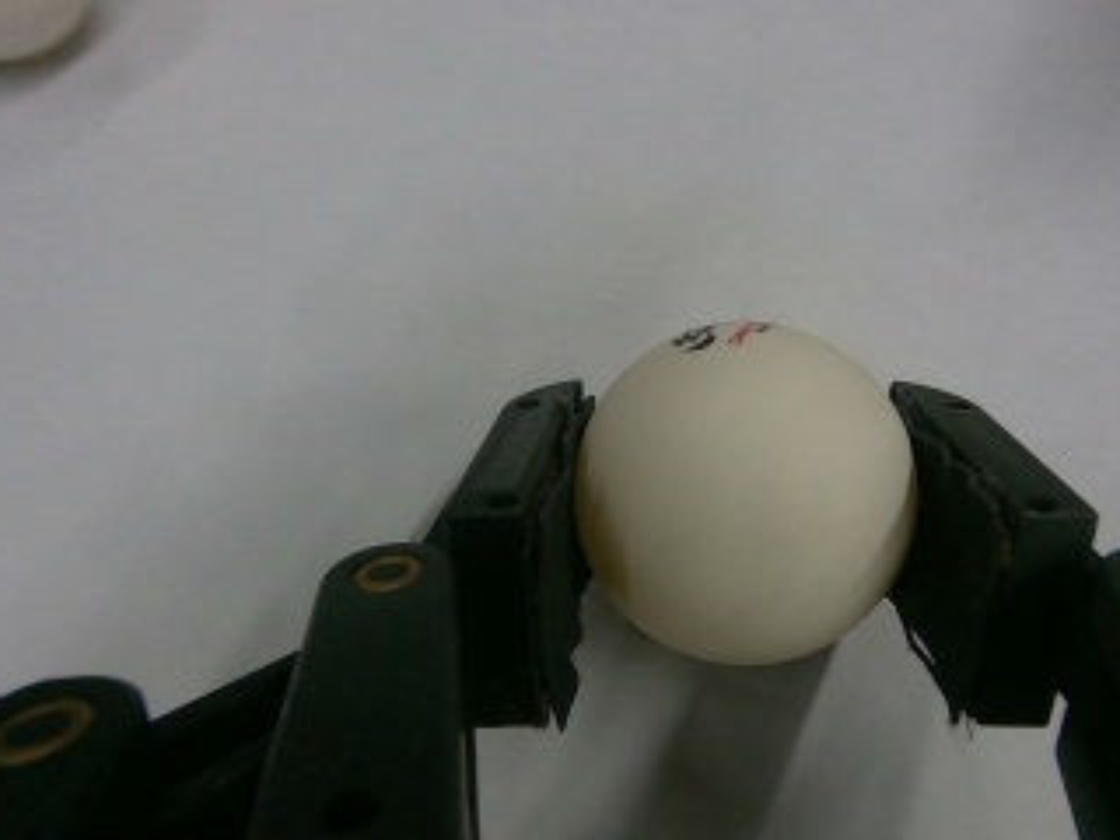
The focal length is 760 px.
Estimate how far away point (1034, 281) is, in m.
0.143
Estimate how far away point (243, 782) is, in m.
0.060
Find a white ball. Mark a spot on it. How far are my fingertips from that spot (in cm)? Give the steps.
Where the fingertips would meet: at (729, 471), depth ≈ 11.4 cm
White ball: at (743, 460), depth ≈ 6.6 cm
Forward = object depth - fingertip depth = 6.6 - 11.4 = -4.8 cm
Right of the fingertips ≈ -0.3 cm
Down from the fingertips ≈ -0.4 cm
Distance = sqrt(forward^2 + right^2 + down^2) = sqrt((-4.8)^2 + (-0.3)^2 + (-0.4)^2) = 4.8 cm
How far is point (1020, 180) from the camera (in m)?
0.153
